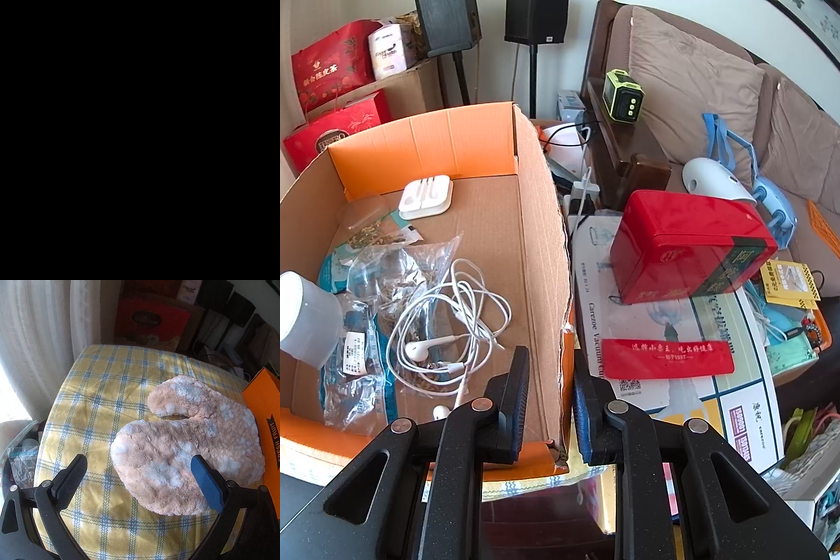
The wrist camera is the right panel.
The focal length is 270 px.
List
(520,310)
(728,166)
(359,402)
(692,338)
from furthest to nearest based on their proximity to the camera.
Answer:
(728,166), (692,338), (520,310), (359,402)

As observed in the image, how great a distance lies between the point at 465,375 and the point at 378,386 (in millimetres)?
61

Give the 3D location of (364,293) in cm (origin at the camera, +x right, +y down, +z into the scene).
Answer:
(-14.3, 0.9, 15.7)

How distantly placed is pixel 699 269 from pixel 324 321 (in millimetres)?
340

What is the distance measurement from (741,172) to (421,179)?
896 mm

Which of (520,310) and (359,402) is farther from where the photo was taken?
(520,310)

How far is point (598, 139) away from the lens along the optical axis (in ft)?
1.761

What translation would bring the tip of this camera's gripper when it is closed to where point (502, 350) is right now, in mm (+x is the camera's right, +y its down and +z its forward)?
(-34, 10, 50)

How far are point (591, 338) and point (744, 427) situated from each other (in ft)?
0.763

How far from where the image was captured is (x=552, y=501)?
203 mm

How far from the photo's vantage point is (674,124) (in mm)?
622

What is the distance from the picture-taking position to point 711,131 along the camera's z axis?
0.603 metres

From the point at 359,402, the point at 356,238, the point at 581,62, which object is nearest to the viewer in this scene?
the point at 359,402

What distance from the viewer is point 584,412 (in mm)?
76

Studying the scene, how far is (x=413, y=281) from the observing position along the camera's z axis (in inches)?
6.74

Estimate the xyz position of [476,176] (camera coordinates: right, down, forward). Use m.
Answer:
(-0.096, -0.122, 0.283)

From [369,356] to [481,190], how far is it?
0.671ft

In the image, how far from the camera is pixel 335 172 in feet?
0.704

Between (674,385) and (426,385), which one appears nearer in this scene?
(426,385)

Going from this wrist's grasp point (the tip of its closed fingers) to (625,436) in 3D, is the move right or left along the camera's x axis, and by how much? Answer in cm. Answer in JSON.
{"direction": "right", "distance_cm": 2.4}

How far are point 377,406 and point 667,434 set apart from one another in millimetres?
166

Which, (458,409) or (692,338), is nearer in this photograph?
(458,409)

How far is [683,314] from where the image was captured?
0.312 meters

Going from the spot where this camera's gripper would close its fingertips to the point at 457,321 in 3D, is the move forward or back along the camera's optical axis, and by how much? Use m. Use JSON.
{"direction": "forward", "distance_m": 0.041}

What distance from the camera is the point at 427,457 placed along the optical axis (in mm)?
57

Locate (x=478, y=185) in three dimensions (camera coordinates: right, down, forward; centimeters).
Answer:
(-9.1, -10.7, 27.6)

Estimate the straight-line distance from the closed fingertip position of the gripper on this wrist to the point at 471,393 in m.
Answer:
0.068
